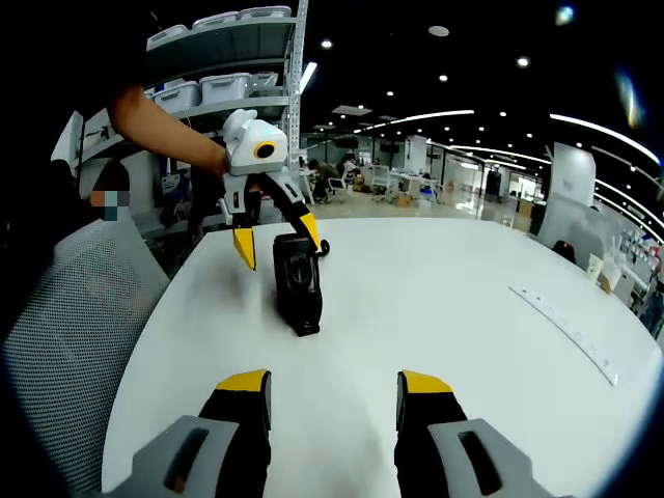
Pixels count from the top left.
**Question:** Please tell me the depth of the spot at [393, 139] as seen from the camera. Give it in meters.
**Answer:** 4.844 meters

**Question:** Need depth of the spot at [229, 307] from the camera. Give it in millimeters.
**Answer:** 255 millimeters

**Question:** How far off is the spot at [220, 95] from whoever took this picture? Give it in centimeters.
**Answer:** 76.2 centimeters

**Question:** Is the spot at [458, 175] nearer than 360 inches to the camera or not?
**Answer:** yes

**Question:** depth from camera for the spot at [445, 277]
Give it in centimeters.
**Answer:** 33.4 centimeters

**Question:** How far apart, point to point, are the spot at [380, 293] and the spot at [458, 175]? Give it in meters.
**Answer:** 5.662 meters

